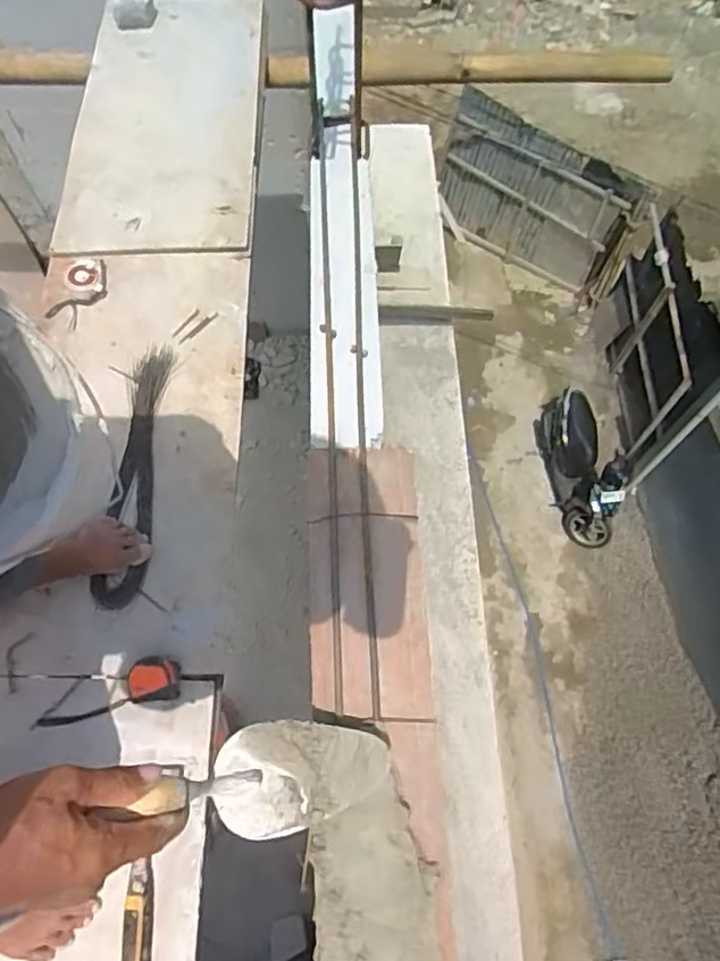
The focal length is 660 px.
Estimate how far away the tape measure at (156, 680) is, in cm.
93.1
